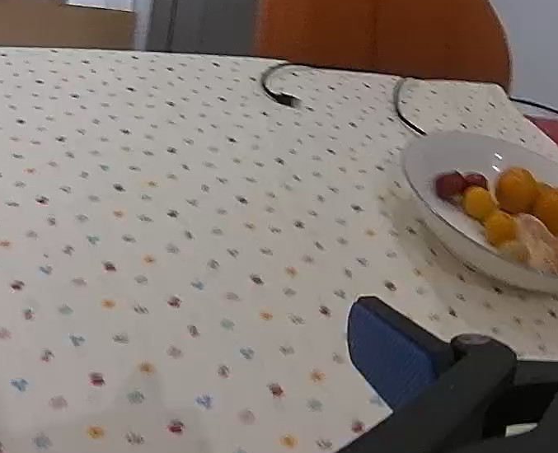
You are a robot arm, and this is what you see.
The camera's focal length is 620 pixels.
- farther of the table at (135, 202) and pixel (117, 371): the table at (135, 202)
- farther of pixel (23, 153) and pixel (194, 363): pixel (23, 153)
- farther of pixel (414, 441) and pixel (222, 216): pixel (222, 216)
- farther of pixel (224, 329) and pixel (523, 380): pixel (224, 329)
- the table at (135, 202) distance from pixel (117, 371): 15.4 centimeters
